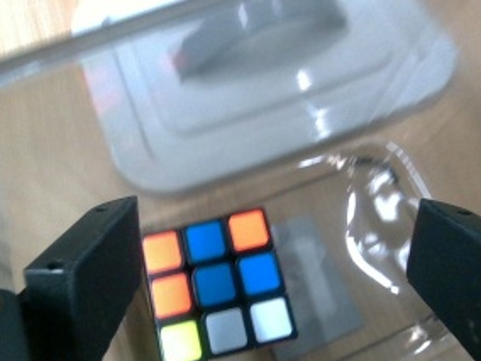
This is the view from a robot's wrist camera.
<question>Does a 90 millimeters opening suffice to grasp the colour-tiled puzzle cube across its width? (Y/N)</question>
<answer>Y</answer>
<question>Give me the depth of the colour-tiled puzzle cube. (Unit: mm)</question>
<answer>roughly 162 millimeters</answer>
